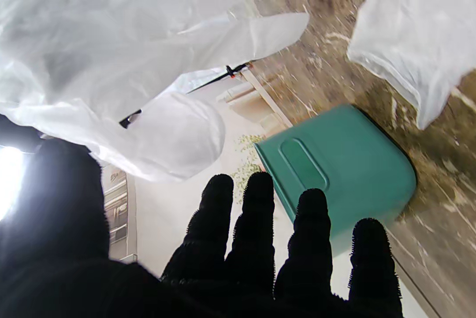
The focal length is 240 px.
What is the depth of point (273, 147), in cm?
31.0
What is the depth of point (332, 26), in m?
0.284
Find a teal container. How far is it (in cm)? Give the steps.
Position in the image: (334, 155)
Edge pixels: (283, 205), (396, 146)
Span in the image = √((396 − 283)² + (205 − 146)²) = 127 px
Actual span ≈ 14.5 cm
Depth = focal length × actual span ÷ span in the image = 240 × 14.5 ÷ 127 = 27.4 cm
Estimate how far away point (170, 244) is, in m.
0.765
